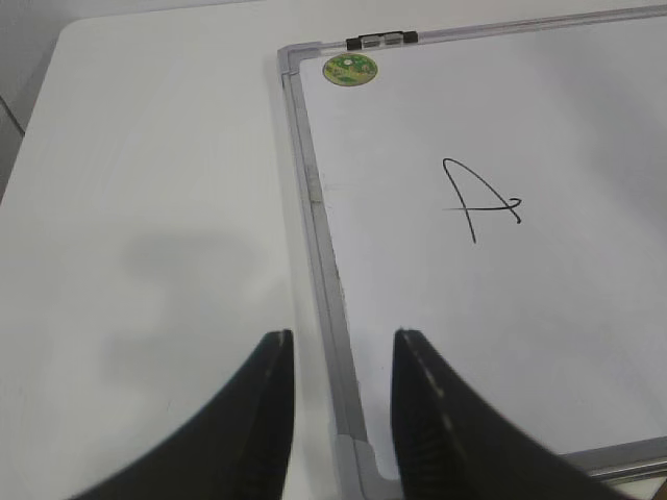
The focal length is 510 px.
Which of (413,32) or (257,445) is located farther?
(413,32)

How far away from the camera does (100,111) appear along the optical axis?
0.529 m

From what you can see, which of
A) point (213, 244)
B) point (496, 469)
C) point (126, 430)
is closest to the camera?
point (496, 469)

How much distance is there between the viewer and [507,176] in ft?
1.499

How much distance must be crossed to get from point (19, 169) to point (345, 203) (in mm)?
306

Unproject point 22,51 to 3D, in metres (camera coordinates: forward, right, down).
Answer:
(0.657, -0.395, -0.231)

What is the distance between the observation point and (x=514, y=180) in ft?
1.490

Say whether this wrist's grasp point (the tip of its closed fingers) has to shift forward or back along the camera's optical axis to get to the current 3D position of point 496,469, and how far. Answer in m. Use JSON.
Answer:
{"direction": "back", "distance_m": 0.053}

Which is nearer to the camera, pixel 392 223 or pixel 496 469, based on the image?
pixel 496 469

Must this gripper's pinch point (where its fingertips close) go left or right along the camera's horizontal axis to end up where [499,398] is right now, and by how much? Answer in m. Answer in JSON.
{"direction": "right", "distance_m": 0.105}

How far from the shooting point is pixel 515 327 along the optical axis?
0.367 m

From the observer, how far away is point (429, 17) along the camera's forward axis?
625 mm

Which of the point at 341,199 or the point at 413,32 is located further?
the point at 413,32

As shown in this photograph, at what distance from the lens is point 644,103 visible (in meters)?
0.513

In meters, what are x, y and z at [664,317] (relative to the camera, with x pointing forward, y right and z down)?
(0.369, 0.236, 0.060)

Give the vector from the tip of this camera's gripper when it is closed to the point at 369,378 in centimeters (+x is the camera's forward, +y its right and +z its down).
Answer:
(22.6, 2.1, 6.3)

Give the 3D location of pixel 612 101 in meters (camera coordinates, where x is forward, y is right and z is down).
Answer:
(0.516, 0.278, -0.131)

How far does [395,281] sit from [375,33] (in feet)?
1.100

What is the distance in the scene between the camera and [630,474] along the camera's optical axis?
30.7 centimetres

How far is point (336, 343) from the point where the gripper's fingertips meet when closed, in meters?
0.246

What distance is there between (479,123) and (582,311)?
211mm

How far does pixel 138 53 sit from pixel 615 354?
560 millimetres

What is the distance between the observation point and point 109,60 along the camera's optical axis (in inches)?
22.98

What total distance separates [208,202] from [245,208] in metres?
0.034

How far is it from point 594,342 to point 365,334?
0.520ft

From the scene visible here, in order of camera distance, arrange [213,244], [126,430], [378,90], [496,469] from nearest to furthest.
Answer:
[496,469]
[126,430]
[213,244]
[378,90]

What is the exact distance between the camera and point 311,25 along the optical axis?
24.41 inches
